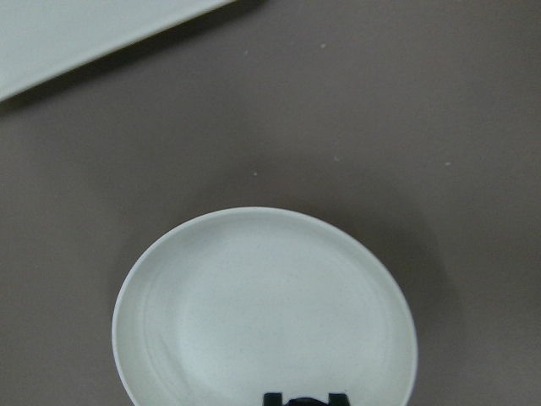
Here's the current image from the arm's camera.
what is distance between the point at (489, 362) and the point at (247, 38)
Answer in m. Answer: The distance is about 0.265 meters.
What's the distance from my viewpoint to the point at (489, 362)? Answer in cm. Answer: Close to 26.5 centimeters.
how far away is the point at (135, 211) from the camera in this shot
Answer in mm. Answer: 268 millimeters from the camera.
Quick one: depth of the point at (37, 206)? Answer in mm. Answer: Maybe 275 millimeters.
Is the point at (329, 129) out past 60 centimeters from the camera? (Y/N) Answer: N
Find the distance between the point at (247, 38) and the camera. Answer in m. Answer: Maybe 0.232 meters.
